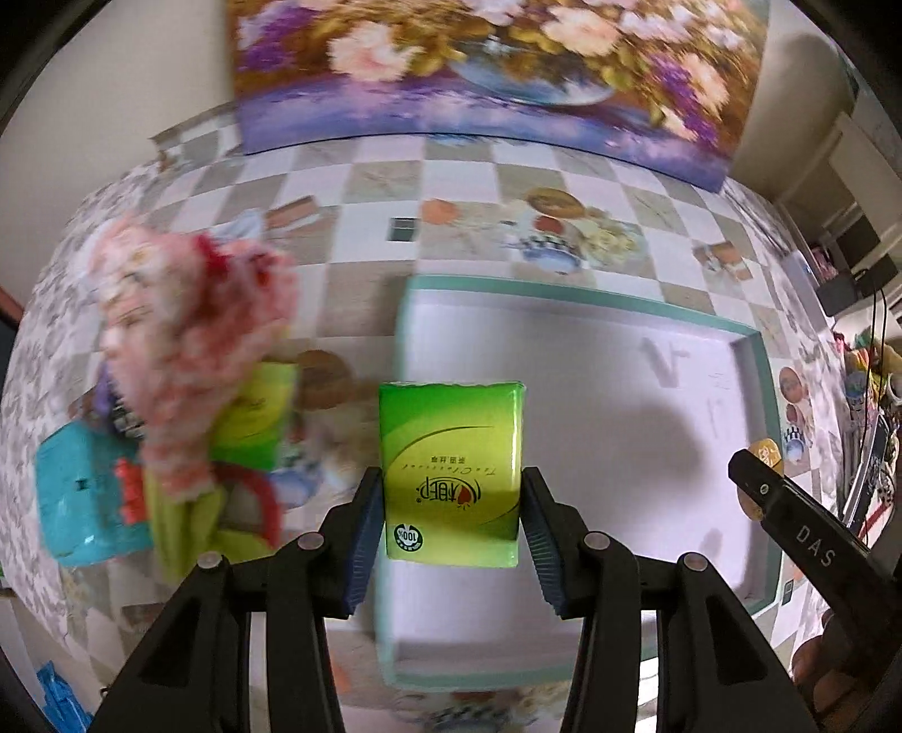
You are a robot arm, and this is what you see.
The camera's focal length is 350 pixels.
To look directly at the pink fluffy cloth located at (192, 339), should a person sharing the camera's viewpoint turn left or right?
left
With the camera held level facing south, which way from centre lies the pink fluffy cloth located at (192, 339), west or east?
east
